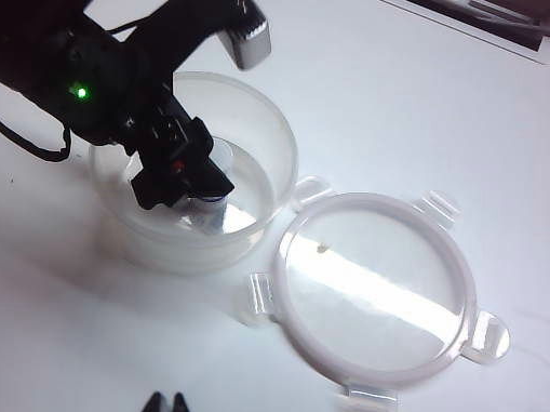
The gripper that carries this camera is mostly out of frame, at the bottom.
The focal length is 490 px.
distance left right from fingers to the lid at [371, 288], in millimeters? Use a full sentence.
The left-right offset of the lid at [371, 288] with respect to the end effector is 132 mm right.

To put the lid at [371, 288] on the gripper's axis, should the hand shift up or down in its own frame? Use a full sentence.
To aim directly at the lid at [371, 288], the end effector must shift, in its own frame, down.

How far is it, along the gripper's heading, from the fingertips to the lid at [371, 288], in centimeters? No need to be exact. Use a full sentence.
The approach-axis offset between the TCP and the lid at [371, 288] is 24 cm.

